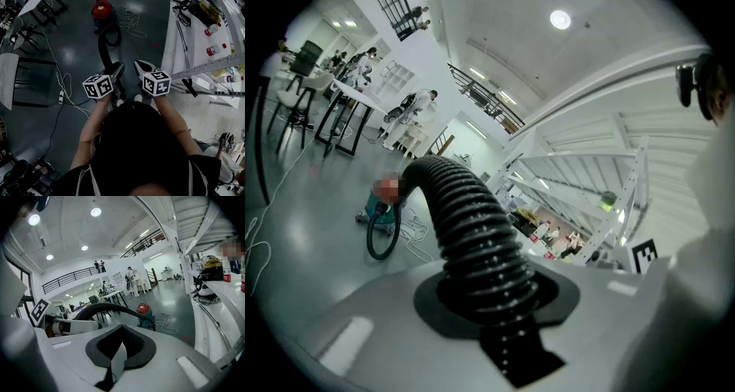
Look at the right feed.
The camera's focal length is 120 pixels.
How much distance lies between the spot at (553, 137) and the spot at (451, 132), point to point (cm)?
about 460.6 cm

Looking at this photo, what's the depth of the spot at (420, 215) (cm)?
about 133.8 cm

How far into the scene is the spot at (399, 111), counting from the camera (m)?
about 1.689 m

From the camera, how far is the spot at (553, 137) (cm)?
about 240.7 cm

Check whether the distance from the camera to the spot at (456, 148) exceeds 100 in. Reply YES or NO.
YES

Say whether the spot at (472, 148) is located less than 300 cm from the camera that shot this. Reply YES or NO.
NO

